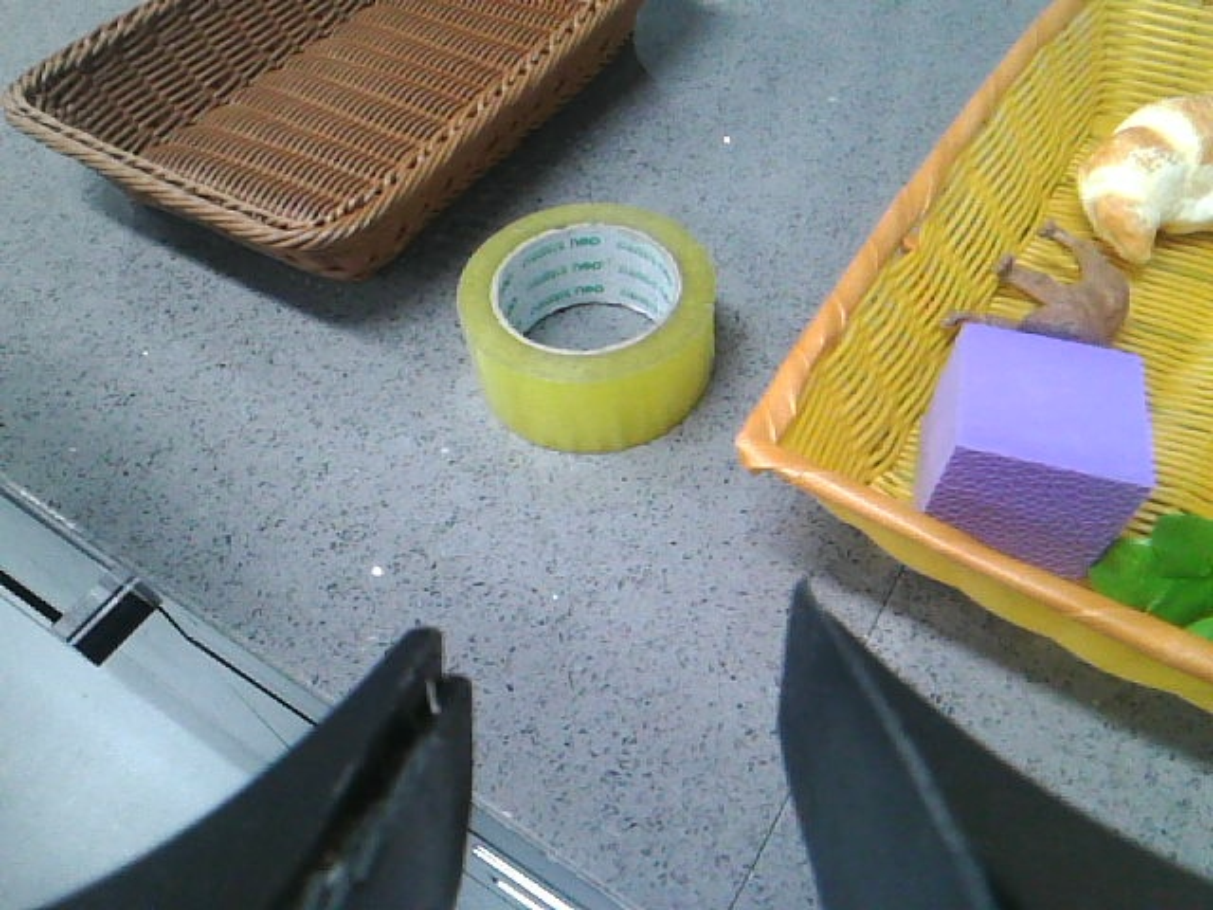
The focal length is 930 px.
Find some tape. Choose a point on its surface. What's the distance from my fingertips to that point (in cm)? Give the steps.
Where the fingertips would meet: at (624, 689), depth ≈ 11.7 cm
Tape: at (603, 399), depth ≈ 37.7 cm
Ahead = object depth − fingertip depth = 37.7 − 11.7 = 26.0 cm
Right of the fingertips ≈ -0.2 cm
Down from the fingertips ≈ -4.6 cm
Total distance = √(ahead² + right² + down²) = √(26.0² + (-0.2)² + (-4.6)²) = 26.4 cm
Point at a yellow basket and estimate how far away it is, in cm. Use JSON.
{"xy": [836, 418], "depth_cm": 34.4}
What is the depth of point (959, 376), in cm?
31.9
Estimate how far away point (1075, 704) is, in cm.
32.4
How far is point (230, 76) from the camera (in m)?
0.57
